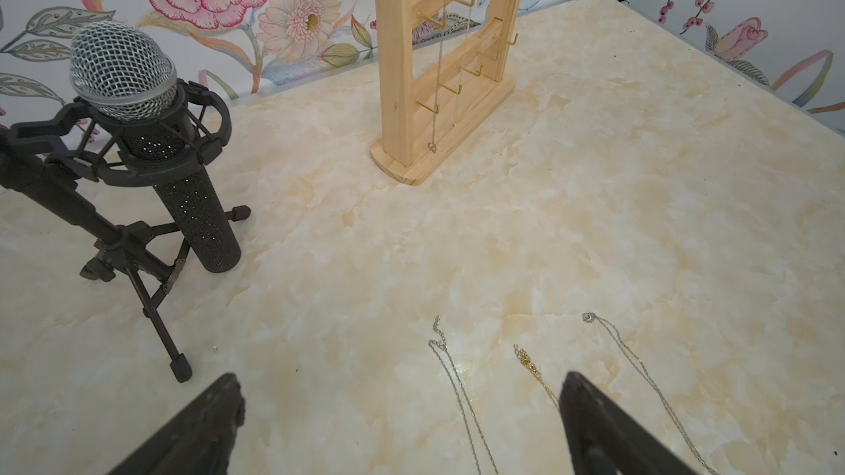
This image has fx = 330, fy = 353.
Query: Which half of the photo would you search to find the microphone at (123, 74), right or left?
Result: left
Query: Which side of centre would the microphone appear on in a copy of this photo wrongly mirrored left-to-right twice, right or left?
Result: left
